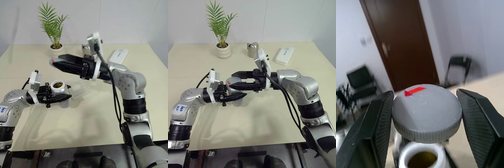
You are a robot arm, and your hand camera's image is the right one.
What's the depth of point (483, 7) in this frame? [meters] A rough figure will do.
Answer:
0.95 m
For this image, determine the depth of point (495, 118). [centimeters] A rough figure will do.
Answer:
7 cm
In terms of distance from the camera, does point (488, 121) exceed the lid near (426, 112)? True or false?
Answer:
false
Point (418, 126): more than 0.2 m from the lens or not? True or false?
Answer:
false
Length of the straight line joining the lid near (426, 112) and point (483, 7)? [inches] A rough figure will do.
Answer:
43 in
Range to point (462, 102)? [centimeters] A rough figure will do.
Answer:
9 cm
